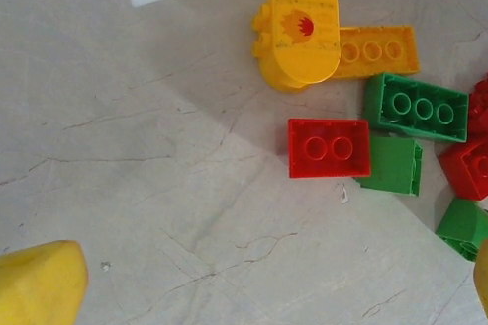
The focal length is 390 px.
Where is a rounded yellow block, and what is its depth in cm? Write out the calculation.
Location: (296, 48)
Endpoints: (257, 31), (339, 31)
Span in the image = 339 - 257 = 82 px
True span ≈ 4.5 cm
Distance = focal length × true span / span in the image = 390 × 4.5 / 82 = 21.4 cm
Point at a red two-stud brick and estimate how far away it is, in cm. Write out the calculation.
Location: (327, 148)
Endpoints: (329, 120), (329, 176)
Span in the image = 176 - 120 = 56 px
True span ≈ 3.1 cm
Distance = focal length × true span / span in the image = 390 × 3.1 / 56 = 21.6 cm
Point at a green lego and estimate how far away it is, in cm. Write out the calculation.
Location: (413, 108)
Endpoints: (365, 98), (467, 117)
Span in the image = √((467 - 365)² + (117 - 98)²) = 104 px
True span ≈ 6.7 cm
Distance = focal length × true span / span in the image = 390 × 6.7 / 104 = 25.1 cm
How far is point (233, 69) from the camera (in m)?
0.226
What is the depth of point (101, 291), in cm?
19.1
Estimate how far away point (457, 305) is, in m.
0.251
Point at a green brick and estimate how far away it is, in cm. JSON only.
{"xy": [465, 226], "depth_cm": 23.6}
